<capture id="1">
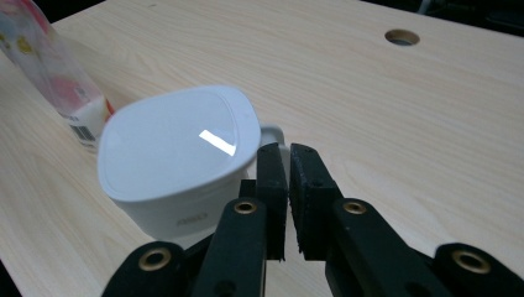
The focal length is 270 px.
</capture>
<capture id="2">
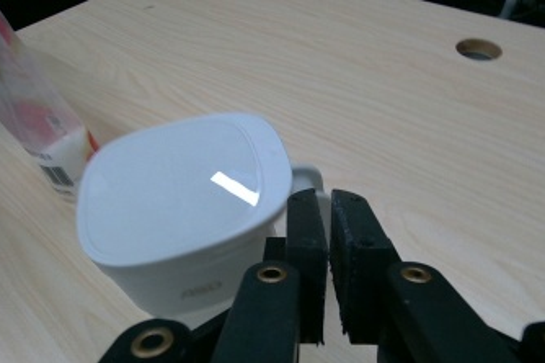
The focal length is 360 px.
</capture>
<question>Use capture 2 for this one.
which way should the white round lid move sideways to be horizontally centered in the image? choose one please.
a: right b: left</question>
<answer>a: right</answer>
